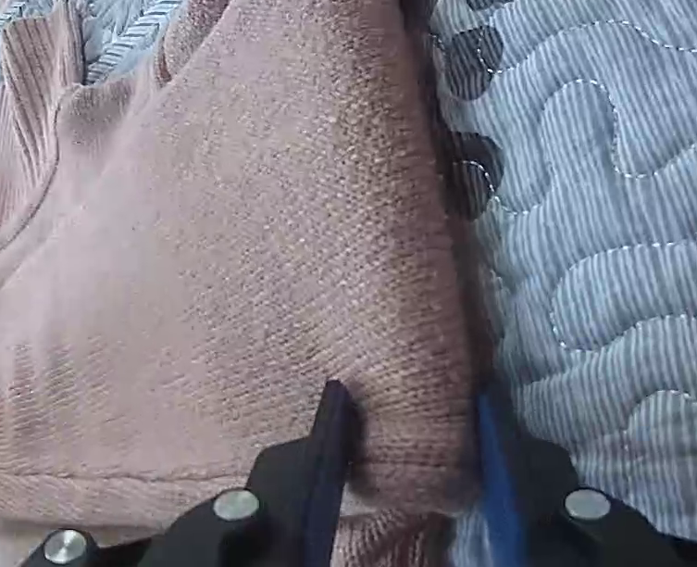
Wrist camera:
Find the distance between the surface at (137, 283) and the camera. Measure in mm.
Approx. 183 millimeters
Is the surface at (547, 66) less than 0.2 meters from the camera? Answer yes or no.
Yes
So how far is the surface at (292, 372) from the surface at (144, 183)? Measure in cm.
Approx. 10 centimeters
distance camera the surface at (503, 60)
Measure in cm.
Approx. 12 centimeters
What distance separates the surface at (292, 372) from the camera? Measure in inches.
Approx. 5 inches
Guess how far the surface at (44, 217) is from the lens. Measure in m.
Approx. 0.27 meters
